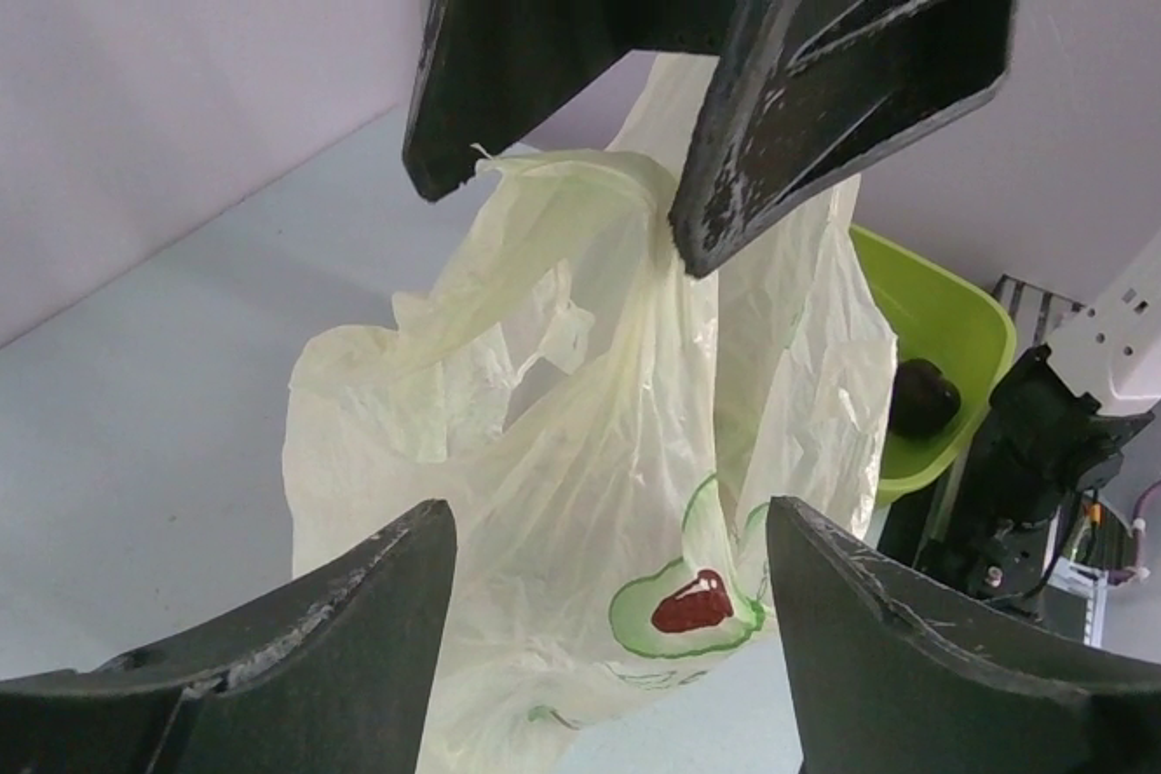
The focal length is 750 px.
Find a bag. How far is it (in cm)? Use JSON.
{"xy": [602, 396], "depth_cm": 15.9}
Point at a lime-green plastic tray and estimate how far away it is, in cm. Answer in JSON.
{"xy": [950, 323], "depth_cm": 67.7}
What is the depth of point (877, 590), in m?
0.095
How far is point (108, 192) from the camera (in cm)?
65.2
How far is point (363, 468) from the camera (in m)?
0.200
